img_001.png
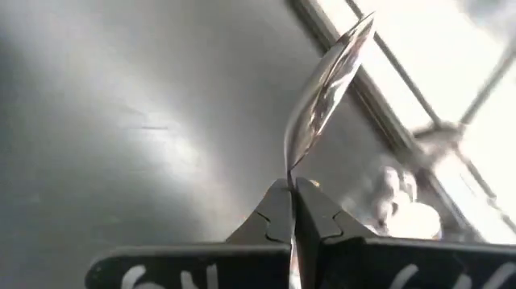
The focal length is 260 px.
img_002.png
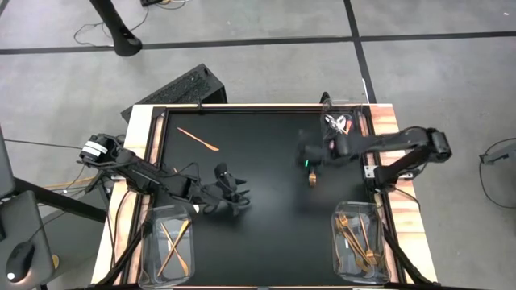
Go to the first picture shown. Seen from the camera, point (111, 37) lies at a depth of 27.0 cm.
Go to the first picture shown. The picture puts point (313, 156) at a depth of 34.2 cm.
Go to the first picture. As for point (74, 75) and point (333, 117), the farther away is point (333, 117).
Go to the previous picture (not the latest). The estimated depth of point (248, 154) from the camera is 30.5 cm.
